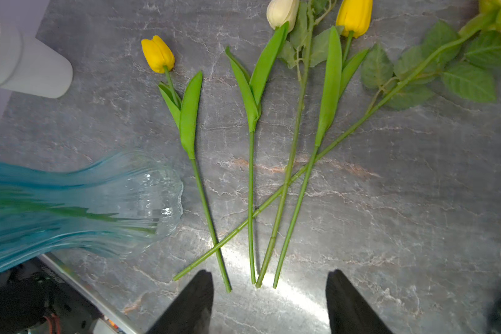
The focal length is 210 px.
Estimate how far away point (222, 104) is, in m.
0.277
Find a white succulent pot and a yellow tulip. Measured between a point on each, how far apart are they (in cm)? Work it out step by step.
White succulent pot: at (25, 67), depth ≈ 27.8 cm
Yellow tulip: at (158, 54), depth ≈ 27.0 cm
Offset in the image plane ≈ 18.5 cm
Depth offset = 27.8 − 27.0 = 0.8 cm
Distance = √(offset in the image plane² + depth offset²) = √(18.5² + 0.8²) = 18.5 cm
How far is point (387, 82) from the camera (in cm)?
22.3
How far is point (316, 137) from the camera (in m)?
0.235
